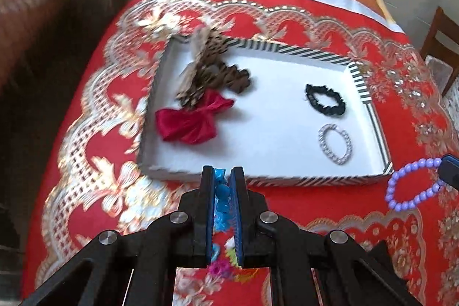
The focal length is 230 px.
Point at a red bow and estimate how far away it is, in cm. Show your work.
Position in the image: (191, 127)
Endpoints: (160, 134), (233, 104)
Span in pixels = sqrt((233 - 160)**2 + (134 - 104)**2) = 79 px
Actual span ~ 9.8 cm
Distance from the camera = focal length * actual span / span in pixels = 230 * 9.8 / 79 = 28.5 cm
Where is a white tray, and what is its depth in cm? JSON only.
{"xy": [267, 135], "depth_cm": 29.7}
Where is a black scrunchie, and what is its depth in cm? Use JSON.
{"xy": [337, 110], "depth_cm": 32.0}
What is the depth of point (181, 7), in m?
0.419
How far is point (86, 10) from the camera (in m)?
0.472
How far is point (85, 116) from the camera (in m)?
0.290
